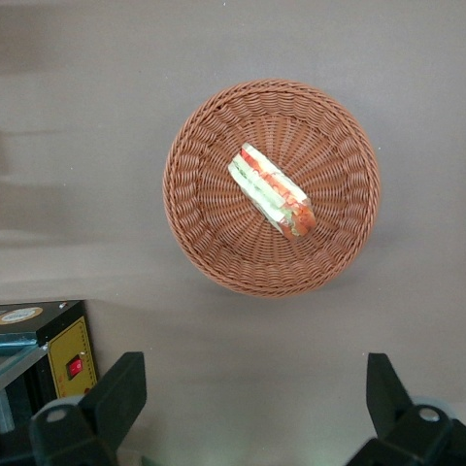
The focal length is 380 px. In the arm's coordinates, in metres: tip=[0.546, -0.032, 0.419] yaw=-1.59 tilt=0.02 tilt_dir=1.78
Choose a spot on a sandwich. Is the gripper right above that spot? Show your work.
Sandwich: pixel (270, 191)
Where the gripper would land: (283, 225)
Offset right in the picture ≈ -0.013 m
Offset up in the picture ≈ 0.057 m
Picture right, in the arm's axes = (cos(yaw), sin(yaw)) = (cos(-1.59), sin(-1.59)) = (-0.019, -1.000)
Picture up, in the arm's axes = (-sin(yaw), cos(yaw)) = (1.000, -0.019)
Move = offset right · picture right + offset up · picture up = -0.013 · (-0.019, -1.000) + 0.057 · (1.000, -0.019) = (0.057, 0.012) m
Goal = tip + move = (0.546, -0.032) + (0.057, 0.012) = (0.603, -0.020) m
Distance to move = √(0.057² + 0.012²) = 0.058 m
Lined up (within 0.02 m)? 0.058 ≥ 0.02, so no
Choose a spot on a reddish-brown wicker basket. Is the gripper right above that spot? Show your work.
Reddish-brown wicker basket: pixel (198, 238)
Where the gripper would land: (283, 225)
Offset right in the picture ≈ -0.124 m
Offset up in the picture ≈ -0.012 m
Picture right, in the arm's axes = (cos(yaw), sin(yaw)) = (cos(-1.59), sin(-1.59)) = (-0.019, -1.000)
Picture up, in the arm's axes = (-sin(yaw), cos(yaw)) = (1.000, -0.019)
Move = offset right · picture right + offset up · picture up = -0.124 · (-0.019, -1.000) + (-0.012) · (1.000, -0.019) = (-0.010, 0.124) m
Goal = tip + move = (0.546, -0.032) + (-0.010, 0.124) = (0.536, 0.092) m
Distance to move = √((-0.010)² + 0.124²) = 0.124 m
Lined up (within 0.02 m)? 0.124 ≥ 0.02, so no
